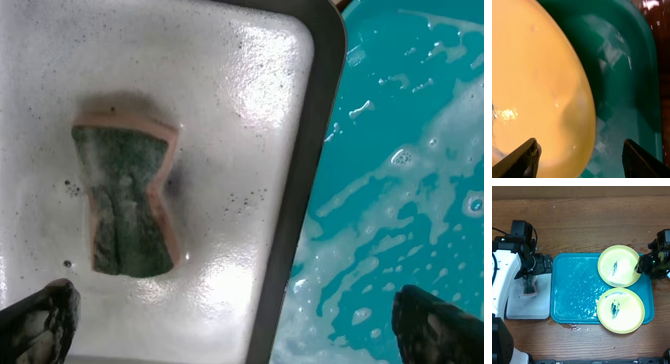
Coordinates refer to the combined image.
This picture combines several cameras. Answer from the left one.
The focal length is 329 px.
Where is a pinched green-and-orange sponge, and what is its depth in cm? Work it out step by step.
Location: (127, 197)
Edge pixels: (125, 113), (125, 275)
Size in pixels = 275 - 113 = 162 px
Real size ≈ 9.2 cm
Depth = focal length · real size / size in pixels = 329 · 9.2 / 162 = 18.7 cm
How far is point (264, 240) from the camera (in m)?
0.213
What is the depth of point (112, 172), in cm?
17.2
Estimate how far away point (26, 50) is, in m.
0.171
